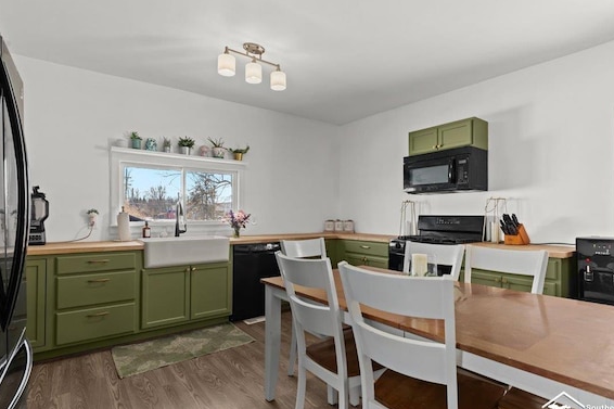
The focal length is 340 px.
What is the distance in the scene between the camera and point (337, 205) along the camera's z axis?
5117 mm

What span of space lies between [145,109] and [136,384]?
260 cm

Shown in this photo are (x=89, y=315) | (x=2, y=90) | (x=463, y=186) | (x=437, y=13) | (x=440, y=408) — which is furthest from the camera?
(x=463, y=186)

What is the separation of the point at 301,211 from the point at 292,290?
3.03m

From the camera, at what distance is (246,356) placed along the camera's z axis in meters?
2.70

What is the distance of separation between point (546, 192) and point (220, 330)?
3.26m

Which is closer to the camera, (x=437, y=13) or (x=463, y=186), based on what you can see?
(x=437, y=13)

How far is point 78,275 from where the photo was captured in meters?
2.69

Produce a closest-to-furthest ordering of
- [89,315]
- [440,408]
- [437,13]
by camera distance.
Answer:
1. [440,408]
2. [437,13]
3. [89,315]

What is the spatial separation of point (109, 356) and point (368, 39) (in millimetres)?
3249

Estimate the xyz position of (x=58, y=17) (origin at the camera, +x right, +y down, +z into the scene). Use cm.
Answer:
(-172, -129, 236)

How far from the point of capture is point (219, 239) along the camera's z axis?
3.38m

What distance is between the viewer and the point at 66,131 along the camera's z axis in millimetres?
3121

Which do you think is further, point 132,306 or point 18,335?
point 132,306

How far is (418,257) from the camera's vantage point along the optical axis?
5.38 feet

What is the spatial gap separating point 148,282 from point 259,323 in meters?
1.18

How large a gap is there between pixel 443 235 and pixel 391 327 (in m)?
2.71

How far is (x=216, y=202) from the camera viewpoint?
4006 millimetres

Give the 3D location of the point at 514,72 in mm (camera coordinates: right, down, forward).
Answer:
(1968, -1251, 3247)

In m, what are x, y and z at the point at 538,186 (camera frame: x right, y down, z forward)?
(2.09, -0.16, 3.07)

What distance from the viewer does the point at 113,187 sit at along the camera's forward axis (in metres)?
3.34

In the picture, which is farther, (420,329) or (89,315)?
(89,315)

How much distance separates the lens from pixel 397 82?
3.51m
